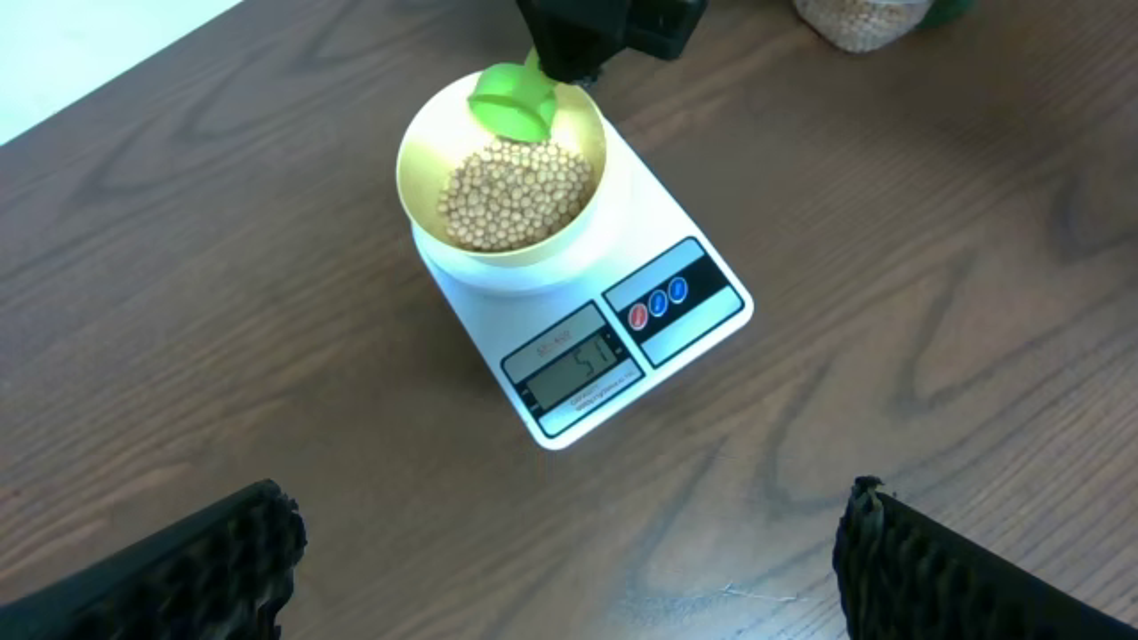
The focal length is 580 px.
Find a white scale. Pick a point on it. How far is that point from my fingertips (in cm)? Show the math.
Where the fingertips would meet: at (568, 525), depth ≈ 9.5 cm
White scale: at (591, 320), depth ≈ 34.2 cm
Forward = object depth − fingertip depth = 34.2 − 9.5 = 24.7 cm
Right of the fingertips ≈ 1.1 cm
Down from the fingertips ≈ -3.4 cm
Straight-line distance = √(forward² + right² + down²) = √(24.7² + 1.1² + (-3.4)²) = 25.0 cm
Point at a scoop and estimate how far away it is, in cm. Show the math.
Pixel: (511, 100)
Edges: (477, 118), (554, 89)
Span in the image = √((554 − 477)² + (118 − 89)²) = 82 px
Actual span ≈ 4.4 cm
Distance from the camera = focal length × actual span / span in the image = 580 × 4.4 / 82 = 31.1 cm
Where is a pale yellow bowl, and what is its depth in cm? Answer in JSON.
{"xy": [445, 136], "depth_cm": 34.6}
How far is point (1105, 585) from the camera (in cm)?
28.7
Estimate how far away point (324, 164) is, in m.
0.428
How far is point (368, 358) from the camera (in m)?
0.373
